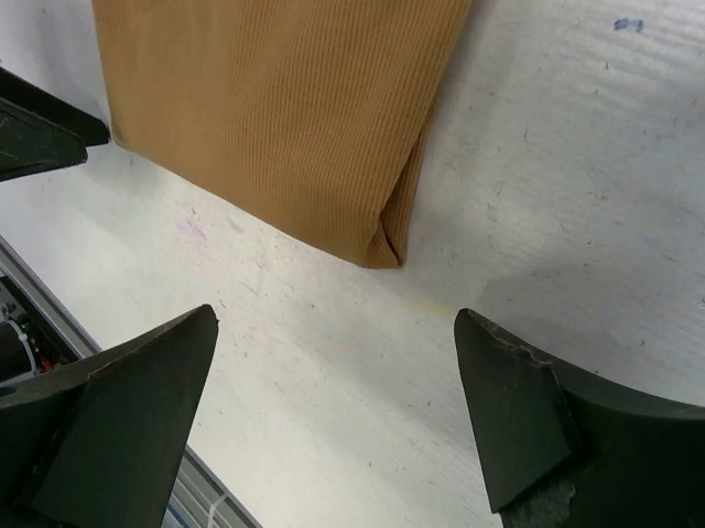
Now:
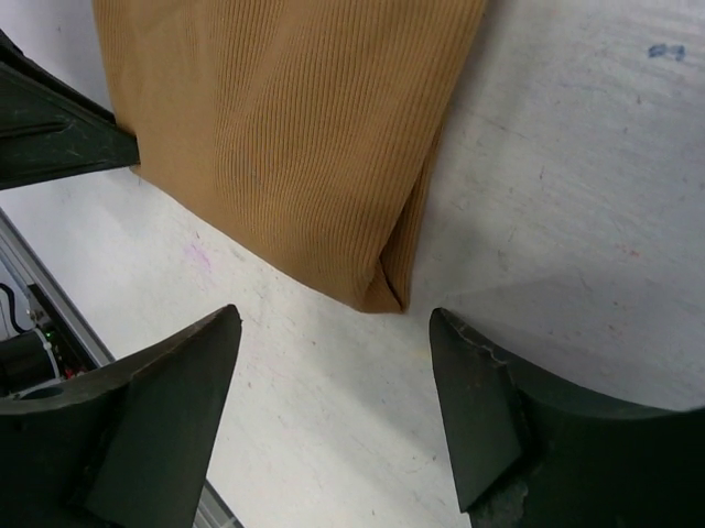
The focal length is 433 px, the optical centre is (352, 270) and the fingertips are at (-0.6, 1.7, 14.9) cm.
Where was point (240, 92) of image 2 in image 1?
[253, 62]
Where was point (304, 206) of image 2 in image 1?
[313, 166]
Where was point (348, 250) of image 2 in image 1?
[353, 207]
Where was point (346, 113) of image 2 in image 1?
[353, 79]
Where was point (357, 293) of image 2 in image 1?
[360, 248]
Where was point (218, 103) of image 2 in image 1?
[230, 74]
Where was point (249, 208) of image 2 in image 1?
[257, 172]
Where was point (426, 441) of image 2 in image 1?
[422, 388]
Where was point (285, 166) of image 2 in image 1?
[295, 130]
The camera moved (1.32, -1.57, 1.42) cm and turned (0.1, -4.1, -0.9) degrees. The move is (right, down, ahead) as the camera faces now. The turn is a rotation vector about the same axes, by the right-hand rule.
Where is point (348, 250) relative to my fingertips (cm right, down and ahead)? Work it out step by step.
In image 1: (353, 207)
Lens distortion: small
With the camera's turn undone = (353, 207) rotated by (-0.1, 4.1, 0.9) degrees = (385, 208)
Parallax in y = 208 - 250 = -42 px
Pixels from centre = 208 - 270 = -62 px
Depth = (focal length * move down - pixels from centre * move ahead) / parallax = (433 * (-1.57) - (-62) * 1.42) / (-42) = (-679.81 - (-88.04)) / (-42) = -591.77 / (-42) = 14.1 cm
Right of the camera = (x - centre x) * depth / focal length = (348 - 352) * 14.1 / 433 = -0.1 cm
Down from the camera = (y - centre y) * depth / focal length = (250 - 270) * 14.1 / 433 = -0.7 cm
From the fingertips = (right, down, depth) - fingertips = (-0.1, -0.7, 14.1) - (-0.6, 1.7, 14.9) = (0.5, -2.4, -0.8) cm
Is that point where the fingertips would close? no
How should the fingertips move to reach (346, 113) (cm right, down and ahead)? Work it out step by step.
In image 1: (353, 79)
Lens distortion: small
With the camera's turn undone = (353, 79) rotated by (-0.1, 4.1, 0.9) degrees = (387, 80)
Parallax in x = 387 - 346 = 41 px
Pixels from centre = 387 - 352 = 35 px
Depth = (focal length * move right - pixels from centre * move ahead) / parallax = (433 * 1.32 - 35 * 1.42) / 41 = (571.56 - 49.7) / 41 = 521.86 / 41 = 12.7 cm
Right of the camera = (x - centre x) * depth / focal length = (346 - 352) * 12.7 / 433 = -0.2 cm
Down from the camera = (y - centre y) * depth / focal length = (113 - 270) * 12.7 / 433 = -4.6 cm
From the fingertips = (right, down, depth) - fingertips = (-0.2, -4.6, 12.7) - (-0.6, 1.7, 14.9) = (0.4, -6.3, -2.2) cm
Is that point where the fingertips would close? no
